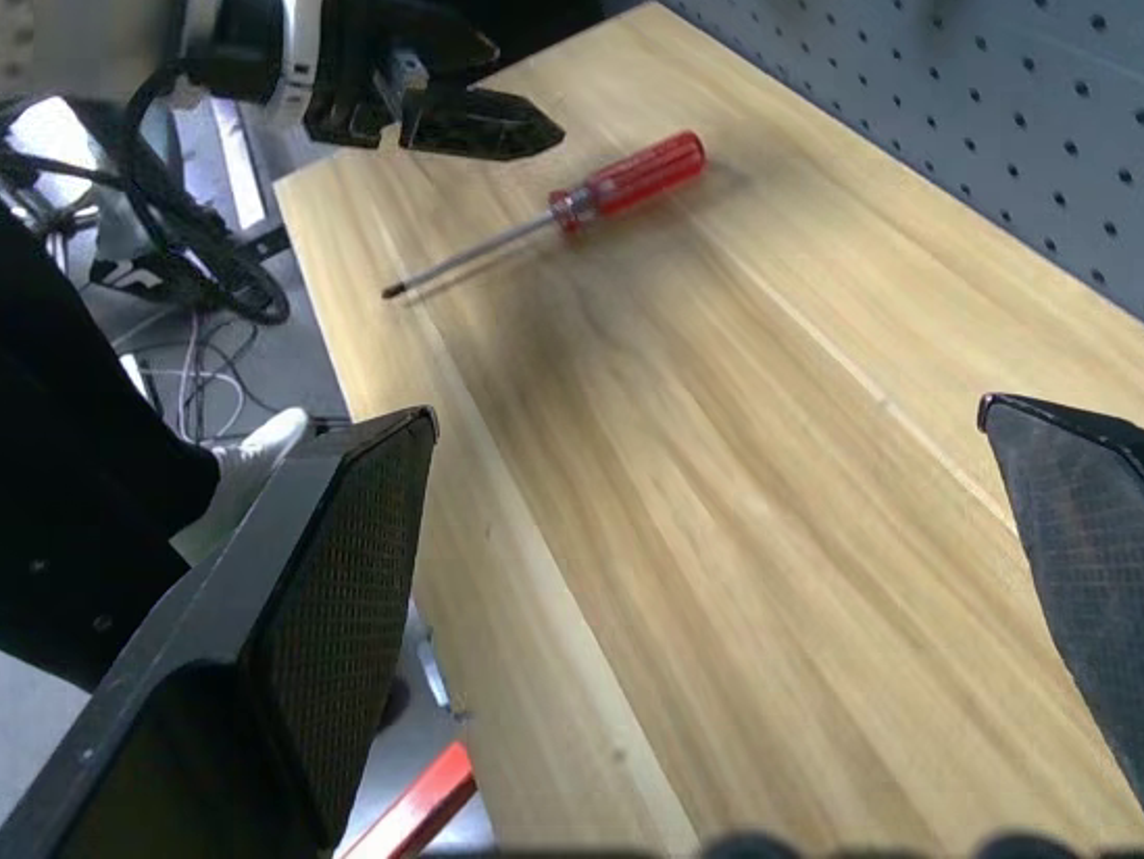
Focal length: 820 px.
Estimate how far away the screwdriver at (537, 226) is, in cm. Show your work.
Real span ~ 18.3 cm
Edge pixels: (389, 299), (701, 146)
Span in the image = sqrt((701 - 389)**2 + (299 - 146)**2) = 347 px
Distance = focal length * real span / span in the image = 820 * 18.3 / 347 = 43.2 cm
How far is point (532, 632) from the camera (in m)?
0.296
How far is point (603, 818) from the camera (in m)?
0.251
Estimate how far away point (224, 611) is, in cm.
6.3
